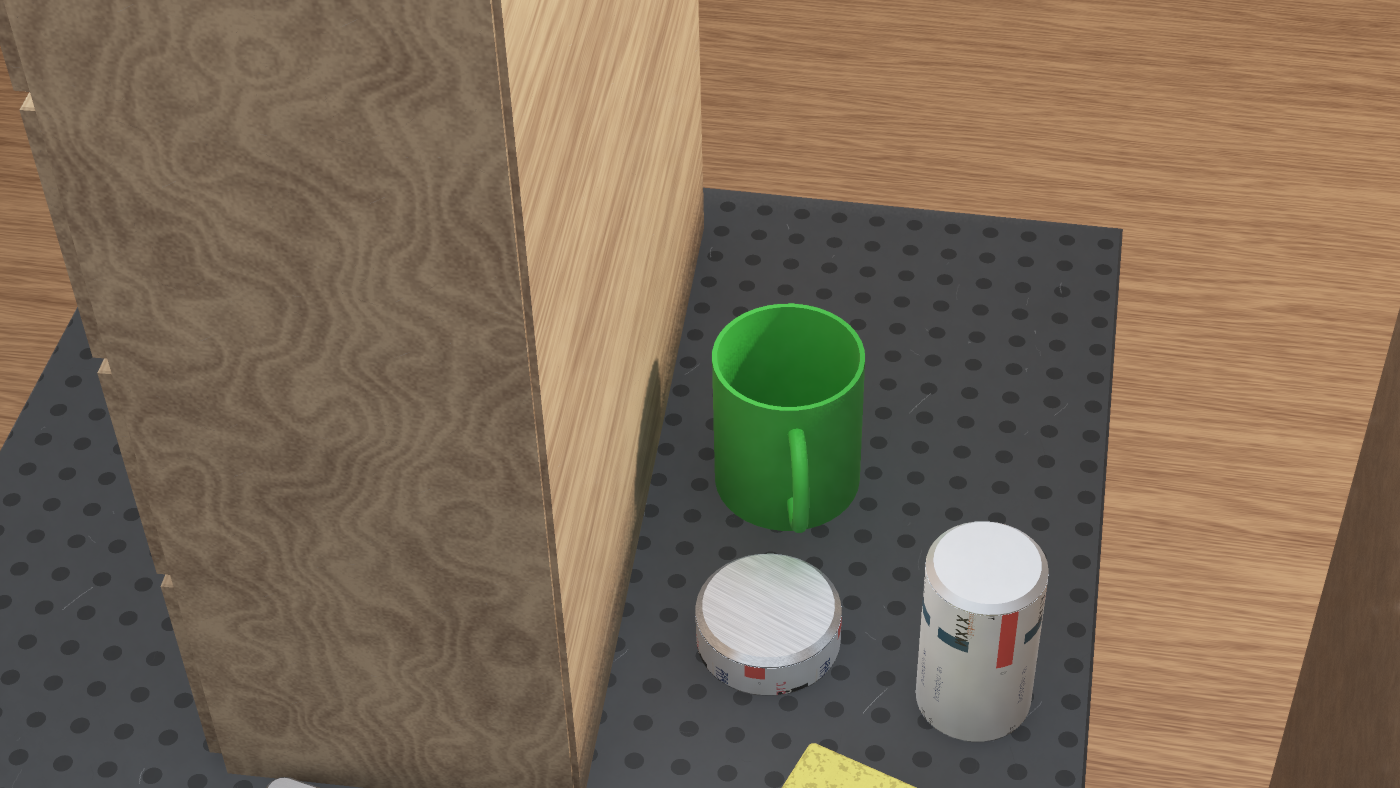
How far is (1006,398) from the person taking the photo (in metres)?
1.475

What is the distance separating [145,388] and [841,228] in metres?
0.658

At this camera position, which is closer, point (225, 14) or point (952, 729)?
point (225, 14)

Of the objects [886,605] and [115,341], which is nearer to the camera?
[115,341]

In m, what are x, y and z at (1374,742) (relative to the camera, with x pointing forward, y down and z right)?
(1.519, 0.234, 0.453)

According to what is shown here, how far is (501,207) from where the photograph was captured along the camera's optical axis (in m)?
0.944

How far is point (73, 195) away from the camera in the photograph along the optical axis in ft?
3.196

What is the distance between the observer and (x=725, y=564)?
133.9 cm

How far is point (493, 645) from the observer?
116.0 centimetres

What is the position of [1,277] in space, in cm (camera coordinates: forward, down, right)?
(262.2, -13.5, -81.0)

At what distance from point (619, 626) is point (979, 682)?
228mm

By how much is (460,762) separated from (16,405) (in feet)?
4.573

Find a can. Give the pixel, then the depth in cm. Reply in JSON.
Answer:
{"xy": [768, 624], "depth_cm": 130.2}

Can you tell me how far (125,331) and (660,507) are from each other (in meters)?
0.462

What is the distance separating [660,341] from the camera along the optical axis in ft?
4.656

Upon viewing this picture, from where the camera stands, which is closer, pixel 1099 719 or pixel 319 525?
pixel 319 525

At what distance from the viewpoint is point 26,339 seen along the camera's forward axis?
2.548m

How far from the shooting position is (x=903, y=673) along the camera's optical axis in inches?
51.92
